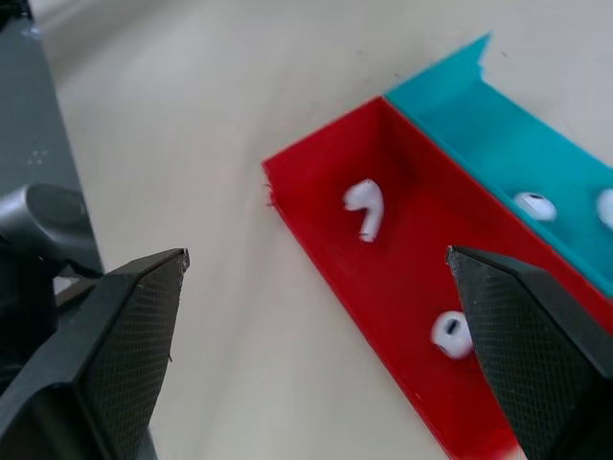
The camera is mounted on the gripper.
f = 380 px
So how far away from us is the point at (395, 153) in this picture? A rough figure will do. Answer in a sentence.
The camera sees the point at (395, 153) at a depth of 21 centimetres.
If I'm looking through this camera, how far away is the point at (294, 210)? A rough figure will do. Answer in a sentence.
The camera depth at the point at (294, 210) is 21 centimetres.
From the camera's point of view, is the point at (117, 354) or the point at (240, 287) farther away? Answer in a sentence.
Looking at the point at (240, 287) and the point at (117, 354), the one further back is the point at (240, 287).
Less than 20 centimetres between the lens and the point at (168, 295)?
Yes
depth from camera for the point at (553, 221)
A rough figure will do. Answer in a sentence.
The point at (553, 221) lies at roughly 18 centimetres from the camera.
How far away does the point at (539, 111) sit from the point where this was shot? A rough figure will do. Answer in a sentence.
Along the camera's viewing axis, the point at (539, 111) is 22 centimetres out.
